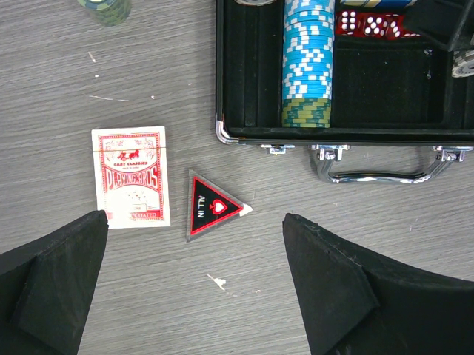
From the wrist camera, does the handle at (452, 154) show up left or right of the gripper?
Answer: Measured against the claw, the handle at (452, 154) lies right.
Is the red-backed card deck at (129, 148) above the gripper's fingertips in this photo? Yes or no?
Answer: Yes.
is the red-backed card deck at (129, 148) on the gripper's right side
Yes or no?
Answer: No.
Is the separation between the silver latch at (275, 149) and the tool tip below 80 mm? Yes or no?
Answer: No.
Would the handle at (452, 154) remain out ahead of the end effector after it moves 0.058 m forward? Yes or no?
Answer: Yes.
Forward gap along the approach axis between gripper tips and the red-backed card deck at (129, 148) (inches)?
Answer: The forward distance from the fingertips along the approach axis to the red-backed card deck at (129, 148) is 4.8 in.
